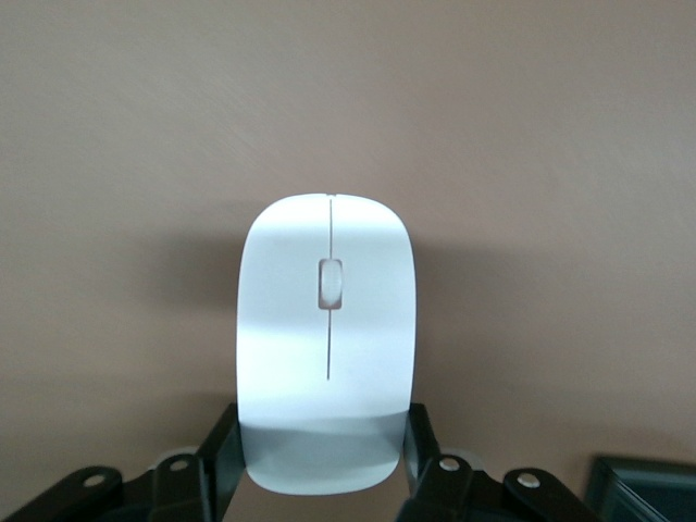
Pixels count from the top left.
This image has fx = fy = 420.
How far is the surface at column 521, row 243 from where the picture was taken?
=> about 19.1 centimetres
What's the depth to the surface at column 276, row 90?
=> about 16.8 centimetres
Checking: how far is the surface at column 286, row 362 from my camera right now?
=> about 13.8 centimetres
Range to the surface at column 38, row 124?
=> about 15.8 centimetres
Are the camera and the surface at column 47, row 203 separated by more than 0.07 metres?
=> yes
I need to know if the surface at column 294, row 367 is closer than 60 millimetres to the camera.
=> no
